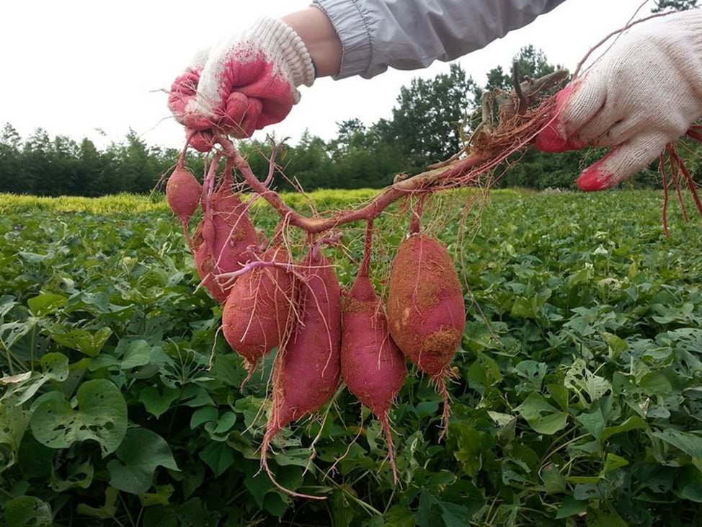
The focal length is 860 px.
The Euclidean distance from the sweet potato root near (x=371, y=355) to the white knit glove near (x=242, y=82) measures 29 cm.
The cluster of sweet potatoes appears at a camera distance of 82 cm.
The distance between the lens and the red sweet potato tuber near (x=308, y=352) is 81 cm.
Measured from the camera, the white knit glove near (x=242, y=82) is 83 cm away.
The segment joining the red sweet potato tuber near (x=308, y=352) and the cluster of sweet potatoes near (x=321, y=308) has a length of 4 cm.
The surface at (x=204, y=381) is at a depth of 98 cm.
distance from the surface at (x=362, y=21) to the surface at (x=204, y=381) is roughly 44 cm
